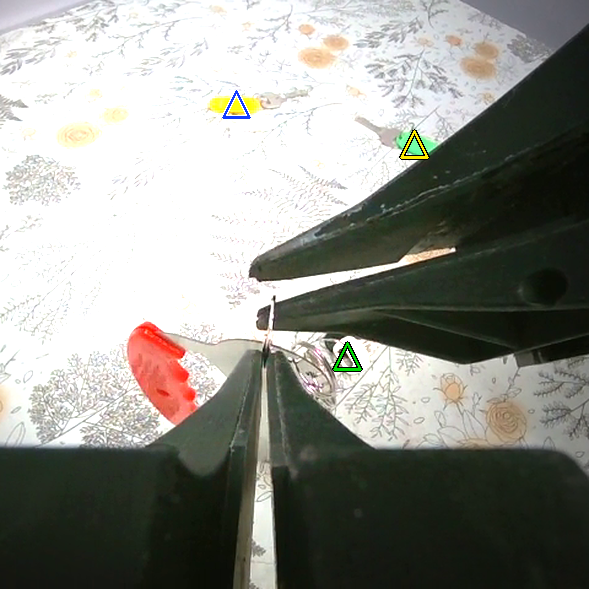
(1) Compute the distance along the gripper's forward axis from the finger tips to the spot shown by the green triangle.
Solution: 9.5 centimetres.
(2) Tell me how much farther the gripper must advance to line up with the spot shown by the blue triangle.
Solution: 34.8 centimetres.
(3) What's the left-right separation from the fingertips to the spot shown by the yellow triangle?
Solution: 13.5 centimetres right.
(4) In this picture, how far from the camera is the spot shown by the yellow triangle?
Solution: 43.9 centimetres.
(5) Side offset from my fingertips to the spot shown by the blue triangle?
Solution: 3.1 centimetres left.
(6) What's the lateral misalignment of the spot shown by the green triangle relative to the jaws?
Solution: 5.4 centimetres right.
